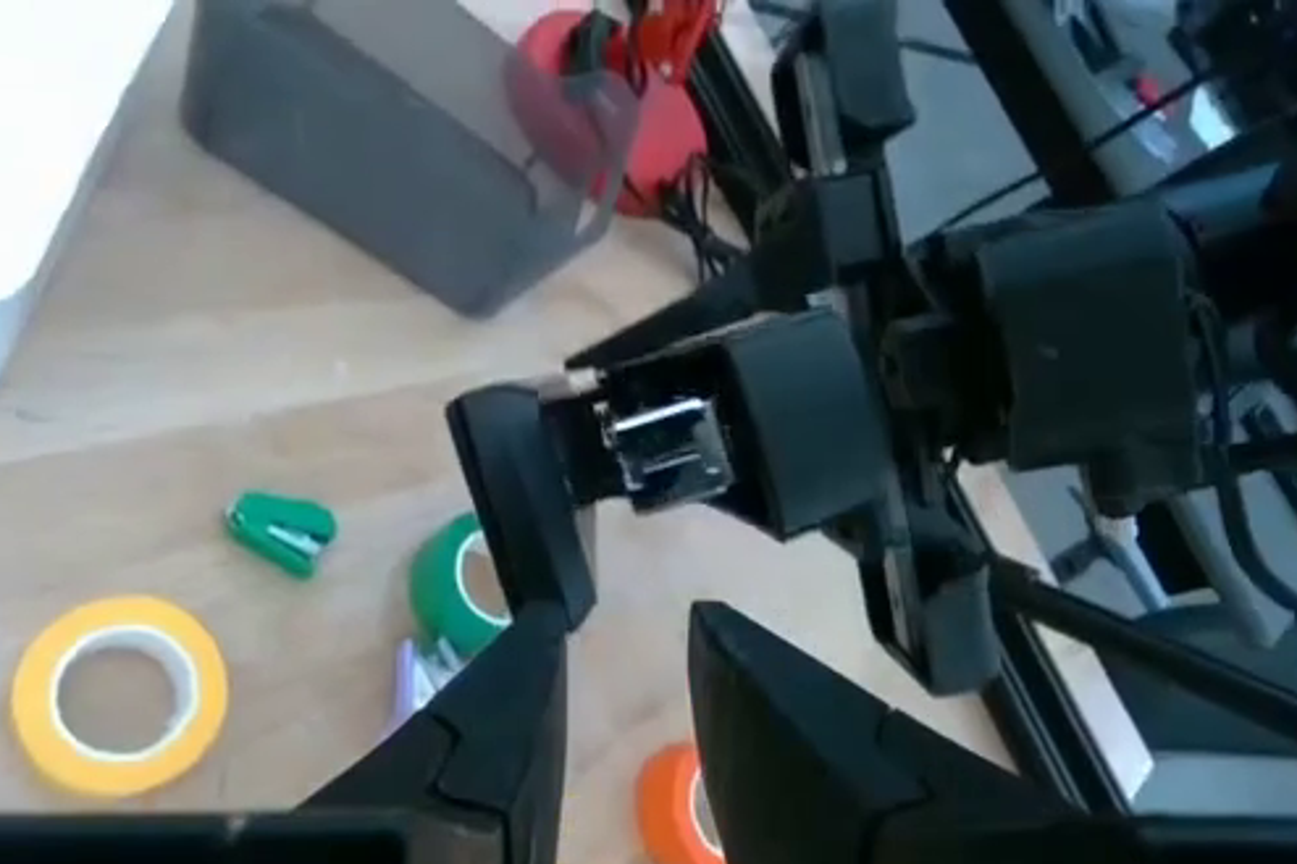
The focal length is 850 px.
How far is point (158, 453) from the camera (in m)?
0.322
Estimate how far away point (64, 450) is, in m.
0.303
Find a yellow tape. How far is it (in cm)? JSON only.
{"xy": [145, 626], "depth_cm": 27.5}
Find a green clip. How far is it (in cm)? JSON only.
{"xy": [284, 526], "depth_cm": 32.4}
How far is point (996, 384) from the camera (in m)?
0.178
